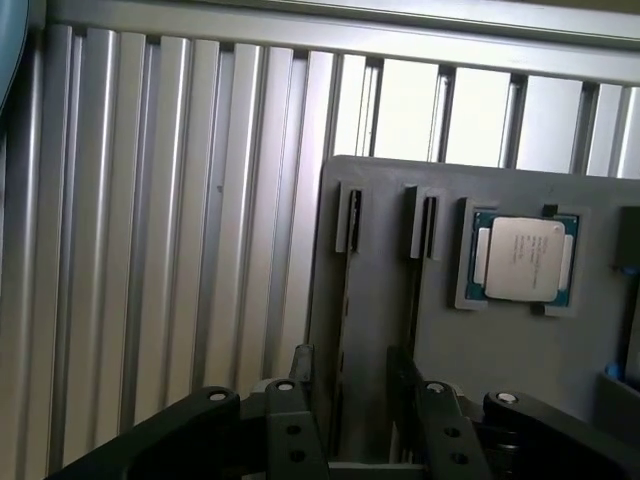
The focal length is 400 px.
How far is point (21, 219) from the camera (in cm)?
21.7
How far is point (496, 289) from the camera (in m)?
0.20
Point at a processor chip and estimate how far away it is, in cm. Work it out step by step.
Pixel: (527, 247)
Opposite edges: (523, 300), (532, 218)
Apparent span = √((532 − 523)² + (300 − 218)²) = 82 px
Physical span ≈ 4.2 cm
Distance = focal length × physical span ÷ apparent span = 400 × 4.2 ÷ 82 = 20.5 cm
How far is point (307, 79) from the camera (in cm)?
21.2
